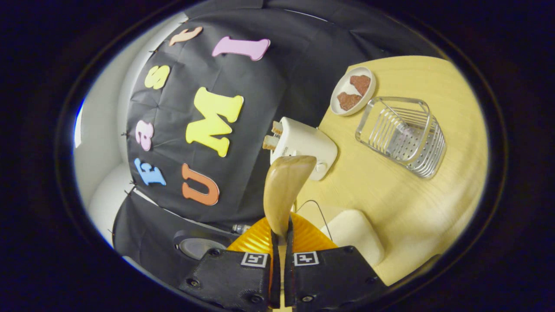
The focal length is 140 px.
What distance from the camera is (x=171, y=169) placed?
2.388 ft

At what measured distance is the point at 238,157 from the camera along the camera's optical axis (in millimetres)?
704

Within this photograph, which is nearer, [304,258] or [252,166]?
[304,258]

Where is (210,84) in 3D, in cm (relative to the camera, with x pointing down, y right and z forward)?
(-42.3, -34.2, 54.0)

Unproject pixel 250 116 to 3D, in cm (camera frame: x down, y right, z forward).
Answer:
(-22.3, -13.3, 61.1)

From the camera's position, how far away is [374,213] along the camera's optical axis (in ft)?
0.600

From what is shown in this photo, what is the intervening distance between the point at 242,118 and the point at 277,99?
0.634 feet

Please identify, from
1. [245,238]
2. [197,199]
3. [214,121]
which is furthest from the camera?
[197,199]

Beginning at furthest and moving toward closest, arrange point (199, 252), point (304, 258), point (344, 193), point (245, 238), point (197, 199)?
point (197, 199) → point (199, 252) → point (344, 193) → point (245, 238) → point (304, 258)

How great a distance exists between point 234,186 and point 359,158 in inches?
26.78

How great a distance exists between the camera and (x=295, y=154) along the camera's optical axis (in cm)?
32.7

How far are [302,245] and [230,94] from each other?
2.242 ft

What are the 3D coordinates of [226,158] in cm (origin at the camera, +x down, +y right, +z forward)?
(-0.4, -28.0, 70.9)

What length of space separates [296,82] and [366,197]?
0.569m

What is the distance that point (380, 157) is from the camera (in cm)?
21.9

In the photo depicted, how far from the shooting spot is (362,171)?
25.9cm

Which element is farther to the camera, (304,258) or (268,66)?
(268,66)

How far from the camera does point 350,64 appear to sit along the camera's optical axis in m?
0.462

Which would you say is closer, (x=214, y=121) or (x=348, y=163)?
(x=348, y=163)

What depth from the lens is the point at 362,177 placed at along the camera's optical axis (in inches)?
9.96

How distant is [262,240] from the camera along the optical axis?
0.086 metres

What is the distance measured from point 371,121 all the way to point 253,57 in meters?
0.577

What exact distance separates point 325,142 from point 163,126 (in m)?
0.914
